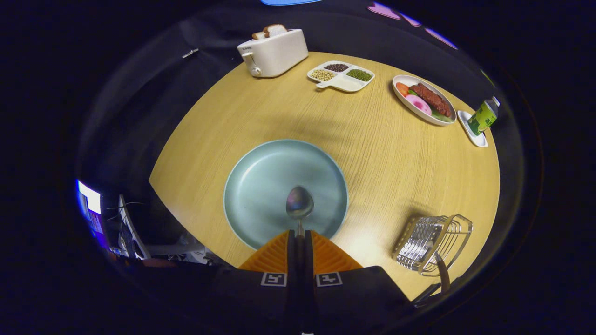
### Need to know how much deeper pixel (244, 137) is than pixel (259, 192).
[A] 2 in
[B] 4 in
A

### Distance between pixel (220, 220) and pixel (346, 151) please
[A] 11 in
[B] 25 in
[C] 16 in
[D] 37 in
A

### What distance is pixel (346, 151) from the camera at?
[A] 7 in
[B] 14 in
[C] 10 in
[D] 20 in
C

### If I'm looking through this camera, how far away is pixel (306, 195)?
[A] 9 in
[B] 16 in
A

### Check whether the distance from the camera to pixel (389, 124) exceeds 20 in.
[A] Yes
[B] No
B

